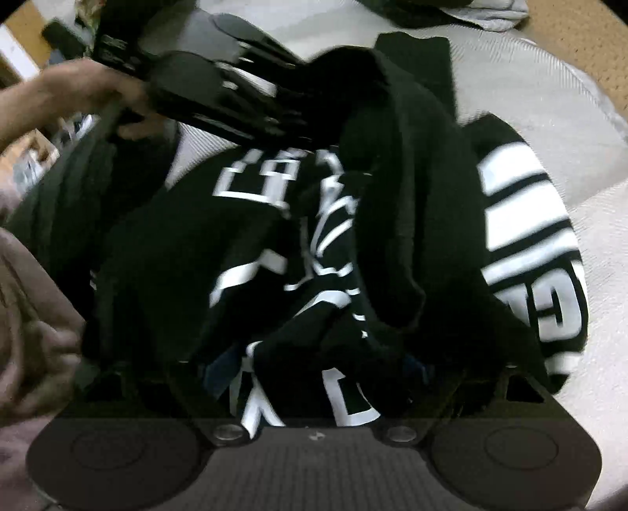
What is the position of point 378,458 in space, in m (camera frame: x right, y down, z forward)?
(0.011, 0.035, 0.047)

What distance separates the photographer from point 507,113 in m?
0.206

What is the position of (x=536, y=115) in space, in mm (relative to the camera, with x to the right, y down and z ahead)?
(216, -160, 195)

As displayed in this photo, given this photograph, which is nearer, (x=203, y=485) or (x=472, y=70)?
(x=203, y=485)

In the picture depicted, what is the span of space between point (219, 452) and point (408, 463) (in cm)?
3.7

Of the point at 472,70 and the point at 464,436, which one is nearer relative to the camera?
the point at 464,436

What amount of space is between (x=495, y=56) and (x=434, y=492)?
0.429m

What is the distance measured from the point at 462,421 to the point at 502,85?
33.7 centimetres

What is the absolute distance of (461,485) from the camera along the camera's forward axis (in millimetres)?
37

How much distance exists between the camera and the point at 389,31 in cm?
30.3

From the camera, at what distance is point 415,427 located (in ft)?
0.180

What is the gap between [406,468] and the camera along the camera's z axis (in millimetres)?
44

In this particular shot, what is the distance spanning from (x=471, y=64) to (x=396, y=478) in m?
0.390

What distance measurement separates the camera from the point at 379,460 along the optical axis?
0.047m

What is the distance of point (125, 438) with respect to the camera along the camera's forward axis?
4.5 cm

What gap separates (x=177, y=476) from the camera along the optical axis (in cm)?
3.9

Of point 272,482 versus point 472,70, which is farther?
point 472,70

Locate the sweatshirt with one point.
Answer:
[236,256]
